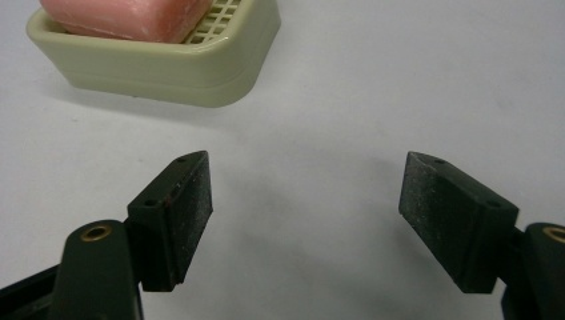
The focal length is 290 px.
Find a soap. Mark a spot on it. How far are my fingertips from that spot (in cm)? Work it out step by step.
Where the fingertips would meet: at (304, 176), depth ~ 11.2 cm
Soap: at (140, 20), depth ~ 13.0 cm
Ahead = object depth - fingertip depth = 13.0 - 11.2 = 1.8 cm
Right of the fingertips ~ -7.3 cm
Down from the fingertips ~ -6.9 cm
Distance = sqrt(ahead**2 + right**2 + down**2) = sqrt(1.8**2 + (-7.3)**2 + (-6.9)**2) = 10.2 cm
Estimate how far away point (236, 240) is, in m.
0.114
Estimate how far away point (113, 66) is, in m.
0.142
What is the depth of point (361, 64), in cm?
15.2
